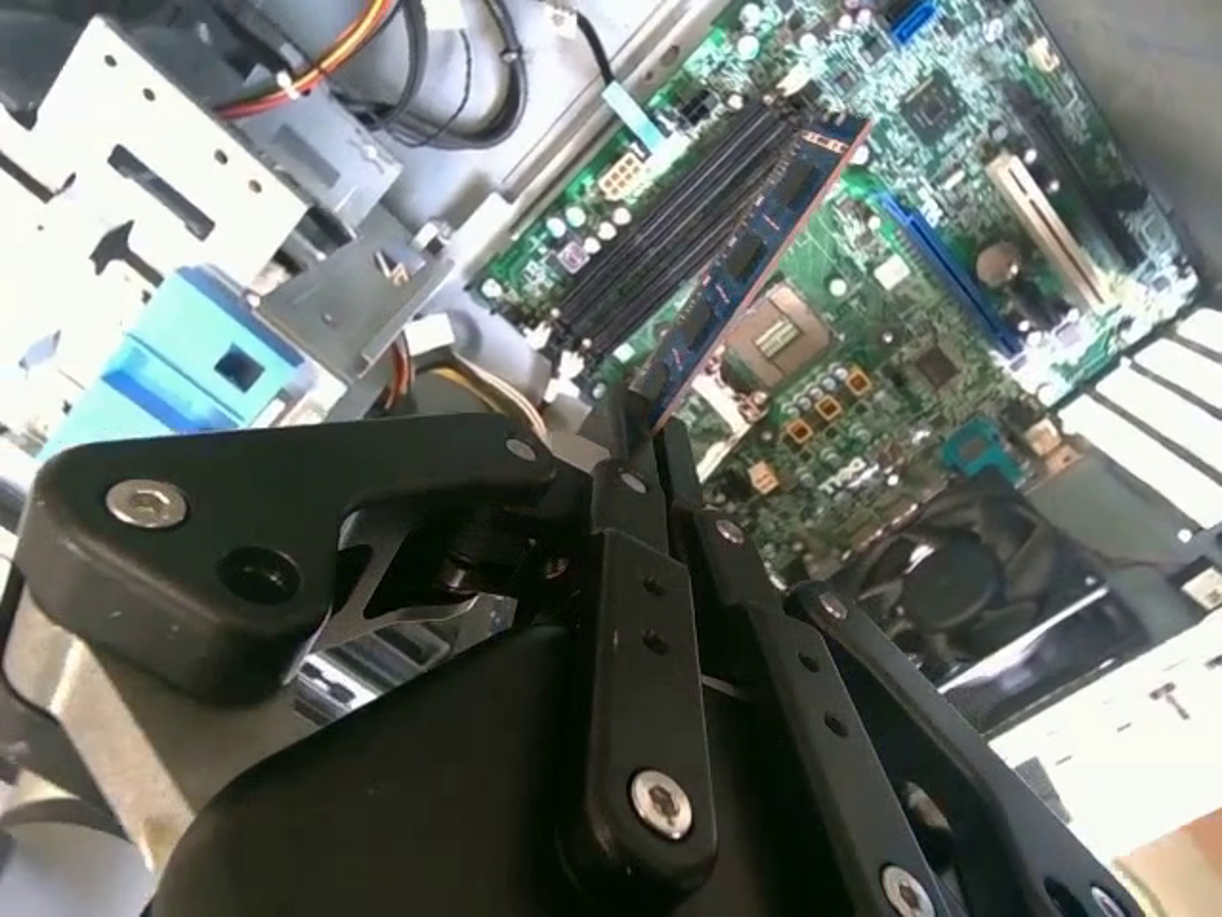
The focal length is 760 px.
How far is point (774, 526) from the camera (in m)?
0.41
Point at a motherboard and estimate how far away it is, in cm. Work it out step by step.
Pixel: (990, 253)
Edges: (676, 75), (1057, 433)
Apparent size = √((1057 - 676)² + (433 - 75)²) = 523 px
Real size ≈ 24.2 cm
Depth = focal length × real size / apparent size = 760 × 24.2 / 523 = 35.2 cm
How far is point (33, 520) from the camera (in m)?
0.07
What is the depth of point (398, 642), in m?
0.27
